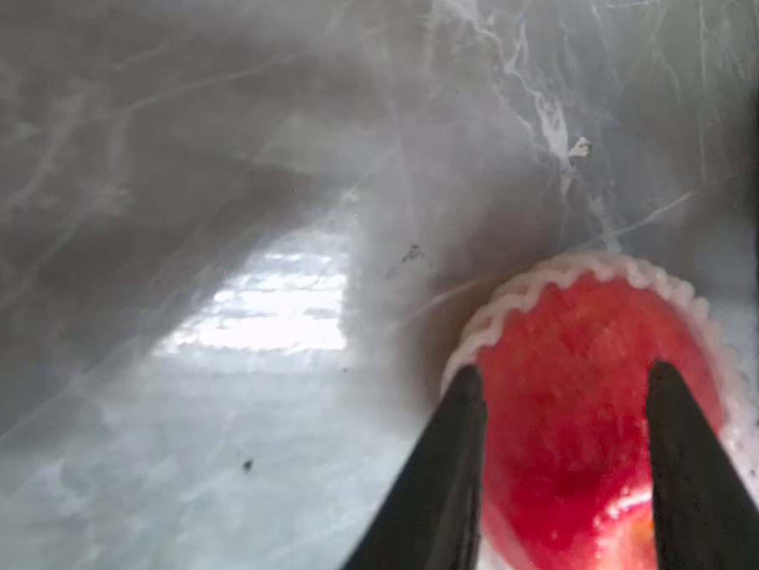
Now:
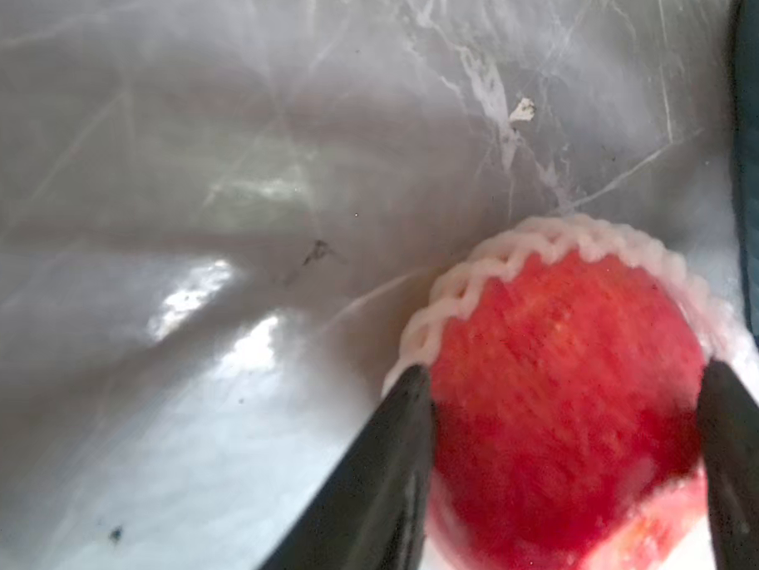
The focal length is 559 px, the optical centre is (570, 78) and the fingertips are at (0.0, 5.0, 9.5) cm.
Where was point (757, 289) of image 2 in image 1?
out of view
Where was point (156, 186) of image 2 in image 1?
[308, 191]
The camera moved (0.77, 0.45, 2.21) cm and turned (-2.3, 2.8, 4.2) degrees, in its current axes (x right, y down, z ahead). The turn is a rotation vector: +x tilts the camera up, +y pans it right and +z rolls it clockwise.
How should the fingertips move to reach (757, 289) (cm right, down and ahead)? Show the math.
Same point in image 1: out of view, so can't triangulate
Estimated depth ≈ 24.4 cm
Right of the camera ≈ 8.2 cm
Down from the camera ≈ 8.6 cm
From the fingertips = (right, down, depth) − fingertips = (8.2, 8.6, 24.4) − (0.0, 5.0, 9.5) = (8.2, 3.6, 14.9) cm
Between the fingers? no
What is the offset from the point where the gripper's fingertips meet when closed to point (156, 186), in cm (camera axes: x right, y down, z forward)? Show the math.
Same point in image 1: (308, 191)
Lens distortion: small
With the camera's turn undone = (308, 191) rotated by (2.3, -2.8, -4.2) degrees = (285, 190)
Disparity in x = 285 − 156 = 129 px
Pixels from centre = 285 − 570 = -285 px
Depth = (focal length × move right − pixels from centre × move ahead) / disparity = (559 × 0.77 − (-285) × 2.21) / 129 = (430.43 − (-629.85)) / 129 = 1060.28 / 129 = 8.2 cm
Right of the camera = (x − centre x) × depth / focal length = (156 − 570) × 8.2 / 559 = -6.1 cm
Down from the camera = (y − centre y) × depth / focal length = (186 − 78) × 8.2 / 559 = 1.6 cm
From the fingertips = (right, down, depth) − fingertips = (-6.1, 1.6, 8.2) − (0.0, 5.0, 9.5) = (-6.1, -3.4, -1.3) cm
Between the fingers? no
